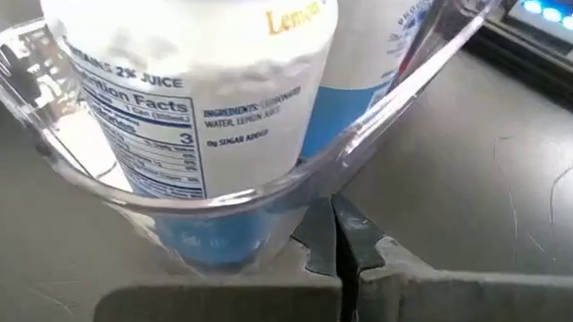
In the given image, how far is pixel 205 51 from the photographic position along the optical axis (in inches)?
2.68

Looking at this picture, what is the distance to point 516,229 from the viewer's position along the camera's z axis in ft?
0.604

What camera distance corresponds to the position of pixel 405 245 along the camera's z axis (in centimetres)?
17.0

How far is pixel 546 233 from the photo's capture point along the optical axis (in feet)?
0.605

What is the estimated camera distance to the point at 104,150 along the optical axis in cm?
18.3

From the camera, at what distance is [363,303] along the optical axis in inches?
2.56

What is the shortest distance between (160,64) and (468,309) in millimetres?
69

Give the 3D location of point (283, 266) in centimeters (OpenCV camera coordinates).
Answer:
(-0.1, 2.1, 6.3)

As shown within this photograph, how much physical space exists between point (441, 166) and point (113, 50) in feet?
0.649

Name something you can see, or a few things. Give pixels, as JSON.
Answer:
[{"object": "lemon-labelled can", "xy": [196, 127]}]

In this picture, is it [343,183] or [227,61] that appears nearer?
[227,61]

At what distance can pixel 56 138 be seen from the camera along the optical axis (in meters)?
0.185

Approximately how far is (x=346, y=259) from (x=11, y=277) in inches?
5.90

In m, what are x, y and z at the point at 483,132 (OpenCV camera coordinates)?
(0.145, -0.021, 0.230)

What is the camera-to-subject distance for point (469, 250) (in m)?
0.173

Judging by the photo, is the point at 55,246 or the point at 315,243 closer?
the point at 315,243

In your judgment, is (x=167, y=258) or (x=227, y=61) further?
(x=167, y=258)

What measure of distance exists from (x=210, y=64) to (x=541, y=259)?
0.670 ft
